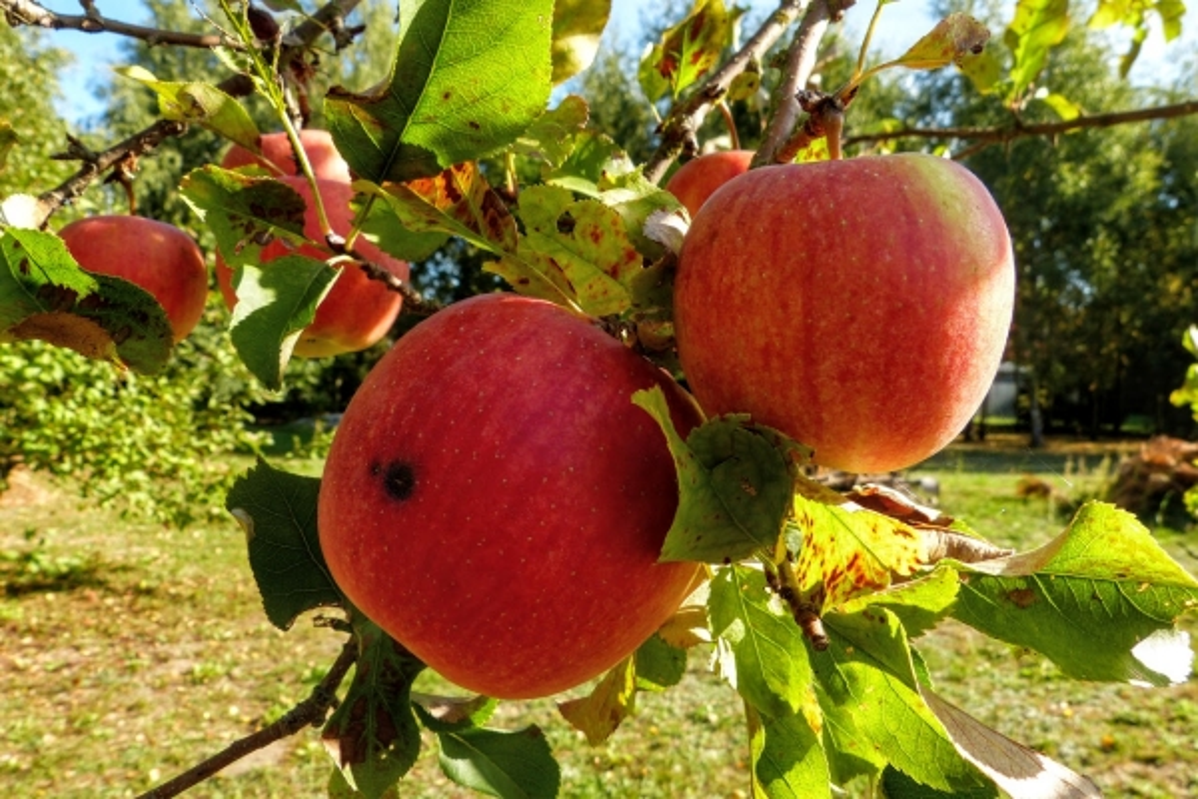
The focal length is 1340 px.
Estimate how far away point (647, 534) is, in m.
0.27
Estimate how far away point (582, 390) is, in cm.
26.7
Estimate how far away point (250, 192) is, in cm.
30.5
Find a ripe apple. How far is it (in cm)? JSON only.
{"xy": [506, 498], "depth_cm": 26.0}
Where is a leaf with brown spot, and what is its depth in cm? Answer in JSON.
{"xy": [847, 548], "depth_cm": 25.1}
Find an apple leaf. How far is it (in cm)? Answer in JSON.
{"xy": [887, 698], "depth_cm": 29.4}
